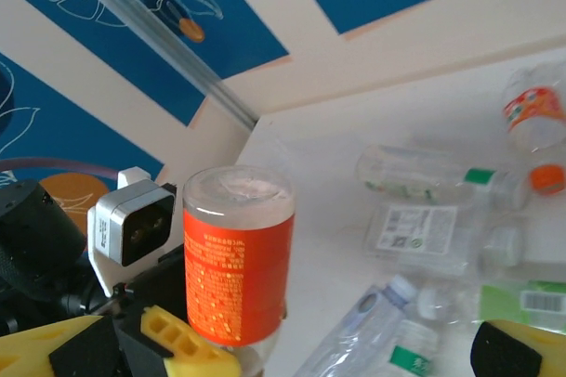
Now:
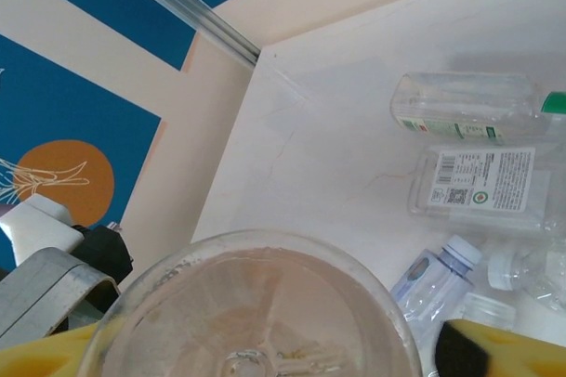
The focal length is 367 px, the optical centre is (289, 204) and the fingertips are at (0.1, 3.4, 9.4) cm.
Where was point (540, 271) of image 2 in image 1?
[455, 303]
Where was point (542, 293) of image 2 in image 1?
[453, 320]
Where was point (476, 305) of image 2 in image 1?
[409, 330]
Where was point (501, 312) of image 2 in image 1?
[427, 336]
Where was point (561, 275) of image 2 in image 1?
[467, 304]
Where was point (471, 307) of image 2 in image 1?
[406, 332]
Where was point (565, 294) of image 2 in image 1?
[468, 319]
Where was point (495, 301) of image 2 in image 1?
[424, 327]
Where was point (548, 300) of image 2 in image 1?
[459, 326]
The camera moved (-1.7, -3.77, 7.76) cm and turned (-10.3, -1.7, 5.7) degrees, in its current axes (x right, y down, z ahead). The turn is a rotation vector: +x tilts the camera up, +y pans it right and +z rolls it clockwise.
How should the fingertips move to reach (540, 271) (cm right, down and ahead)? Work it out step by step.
Match in image 1: (455, 303)
Lens distortion: small
Without the rotation = (455, 303) rotated by (10.3, 1.7, -5.7) degrees = (469, 219)
Shift in x = 469 - 540 = -71 px
Pixels from centre = 469 - 289 = 180 px
Depth = (focal length × move right - pixels from centre × move ahead) / shift = (367 × (-1.7) - 180 × 7.76) / (-71) = (-623.9 - 1396.8) / (-71) = -2020.7 / (-71) = 28.5 cm
Right of the camera ≈ 19.8 cm
Down from the camera ≈ 5.3 cm
From the fingertips = (right, down, depth) - fingertips = (19.8, 5.3, 28.5) - (0.1, 3.4, 9.4) = (19.7, 1.9, 19.1) cm
Between the fingers? no
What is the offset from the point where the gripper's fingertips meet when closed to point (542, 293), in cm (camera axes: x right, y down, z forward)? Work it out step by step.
Match in image 1: (453, 320)
Lens distortion: small
Without the rotation = (453, 320) rotated by (10.3, 1.7, -5.7) degrees = (467, 235)
Shift in x = 467 - 542 = -75 px
Pixels from centre = 467 - 289 = 178 px
Depth = (focal length × move right - pixels from centre × move ahead) / shift = (367 × (-1.7) - 178 × 7.76) / (-75) = (-623.9 - 1381.28) / (-75) = -2005.18 / (-75) = 26.7 cm
Right of the camera ≈ 18.7 cm
Down from the camera ≈ 6.6 cm
From the fingertips = (right, down, depth) - fingertips = (18.7, 6.6, 26.7) - (0.1, 3.4, 9.4) = (18.6, 3.2, 17.3) cm
Between the fingers? no
